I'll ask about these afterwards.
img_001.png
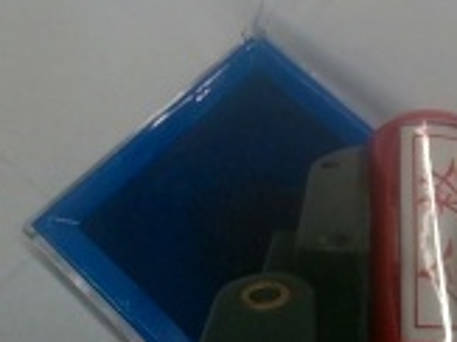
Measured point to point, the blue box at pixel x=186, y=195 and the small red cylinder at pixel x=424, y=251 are 9.0 cm apart.
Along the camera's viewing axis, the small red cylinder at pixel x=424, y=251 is 9.1 cm out.
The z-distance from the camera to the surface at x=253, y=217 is 16.6 cm.
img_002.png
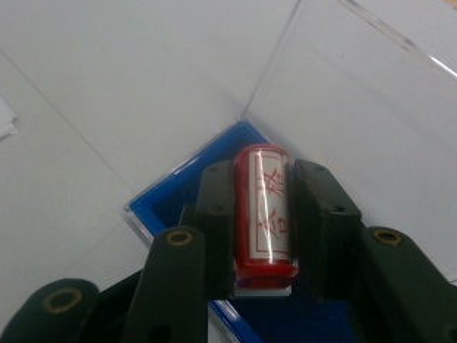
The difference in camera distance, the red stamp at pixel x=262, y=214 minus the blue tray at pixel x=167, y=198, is -7.4 cm.
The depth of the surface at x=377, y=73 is 23.1 cm.
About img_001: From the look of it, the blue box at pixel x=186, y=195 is 17.1 cm from the camera.
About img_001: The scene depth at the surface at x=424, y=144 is 10.0 cm.
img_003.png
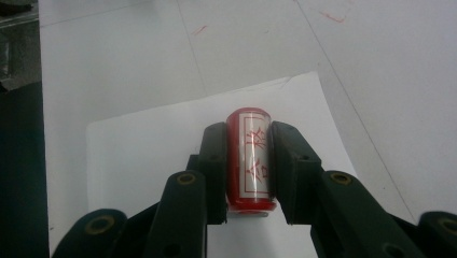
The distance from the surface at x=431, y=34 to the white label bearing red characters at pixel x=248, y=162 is 18.5 cm.
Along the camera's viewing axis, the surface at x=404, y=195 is 13.5 cm out.
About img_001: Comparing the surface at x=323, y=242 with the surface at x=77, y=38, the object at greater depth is the surface at x=77, y=38.
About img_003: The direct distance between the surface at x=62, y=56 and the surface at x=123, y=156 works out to 9.4 cm.
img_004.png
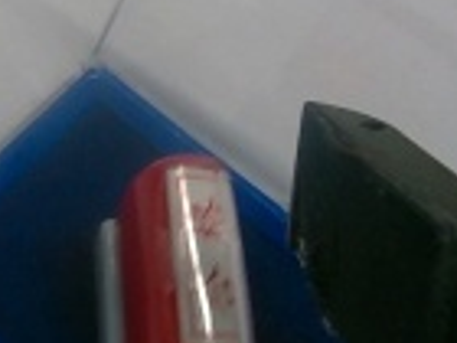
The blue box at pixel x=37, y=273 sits 16.9 cm from the camera.
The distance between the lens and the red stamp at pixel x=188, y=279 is 14.7 cm.
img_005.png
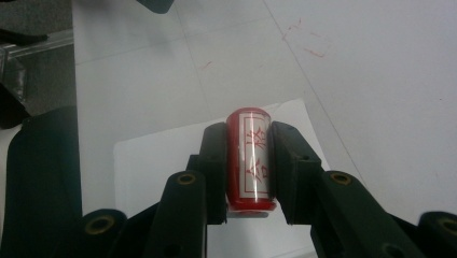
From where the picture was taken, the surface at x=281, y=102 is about 19.6 cm away.
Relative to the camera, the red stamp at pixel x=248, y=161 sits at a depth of 9.4 cm.
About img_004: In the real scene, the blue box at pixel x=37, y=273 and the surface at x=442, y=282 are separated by 11.4 cm, point to point.
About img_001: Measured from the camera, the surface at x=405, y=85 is 19.2 cm away.
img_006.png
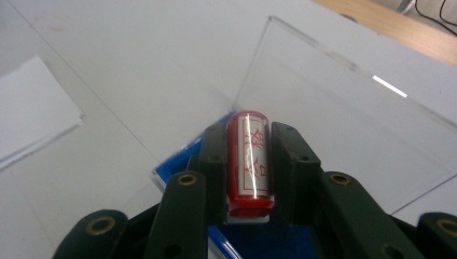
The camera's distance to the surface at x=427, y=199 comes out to 18.7 cm.
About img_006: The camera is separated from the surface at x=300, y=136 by 9.3 cm.
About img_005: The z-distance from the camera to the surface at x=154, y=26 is 23.6 cm.
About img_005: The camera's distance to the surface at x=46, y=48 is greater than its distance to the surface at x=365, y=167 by 90.6 cm.
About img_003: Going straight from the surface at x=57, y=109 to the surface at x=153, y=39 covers 8.2 cm.
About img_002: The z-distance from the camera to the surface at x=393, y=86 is 22.8 cm.
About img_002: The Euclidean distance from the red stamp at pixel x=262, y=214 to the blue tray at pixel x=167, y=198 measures 8.5 cm.
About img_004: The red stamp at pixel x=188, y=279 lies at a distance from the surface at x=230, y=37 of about 10.4 cm.
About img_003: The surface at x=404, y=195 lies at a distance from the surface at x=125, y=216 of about 15.1 cm.
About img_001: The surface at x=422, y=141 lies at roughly 10.0 cm from the camera.
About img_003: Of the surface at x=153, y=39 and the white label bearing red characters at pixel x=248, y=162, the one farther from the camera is the surface at x=153, y=39.
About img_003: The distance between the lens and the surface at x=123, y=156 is 14.2 cm.
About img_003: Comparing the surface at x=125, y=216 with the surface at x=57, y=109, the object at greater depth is the surface at x=57, y=109.
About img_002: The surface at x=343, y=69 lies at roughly 23.1 cm from the camera.
